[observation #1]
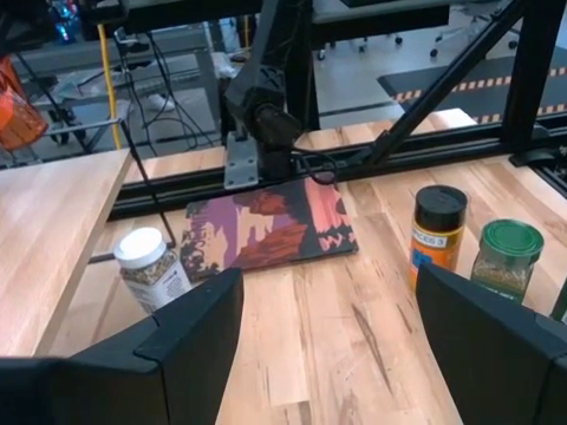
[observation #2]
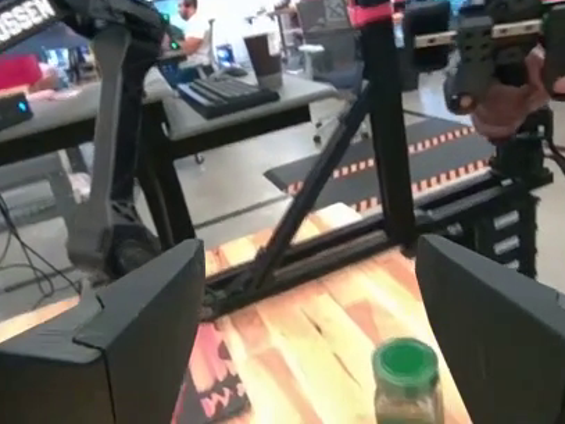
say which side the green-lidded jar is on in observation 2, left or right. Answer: right
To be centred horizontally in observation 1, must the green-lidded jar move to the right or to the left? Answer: left
